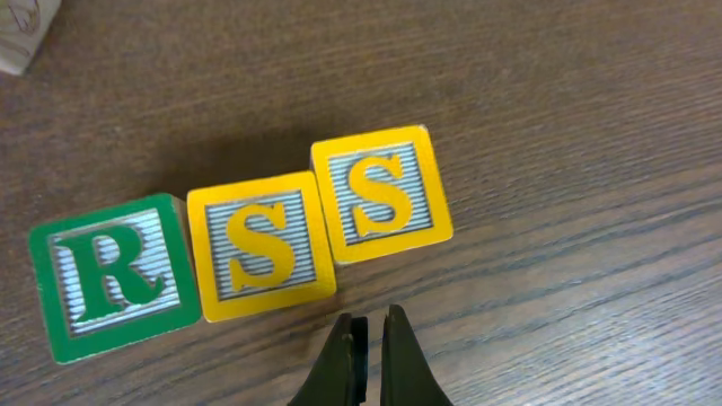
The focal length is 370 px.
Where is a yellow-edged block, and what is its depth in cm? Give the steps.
Pixel: (264, 263)
Edges: (196, 257), (325, 235)
Size in the image = √((325 − 196)² + (257 − 235)²) = 131 px
Actual size ≈ 2.9 cm
Depth = focal length × actual size / size in the image = 370 × 2.9 / 131 = 8.2 cm
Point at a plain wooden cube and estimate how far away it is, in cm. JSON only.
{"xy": [24, 20], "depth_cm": 10.5}
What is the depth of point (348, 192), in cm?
8.9
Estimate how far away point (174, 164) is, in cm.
11.4
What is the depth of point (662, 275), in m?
0.13
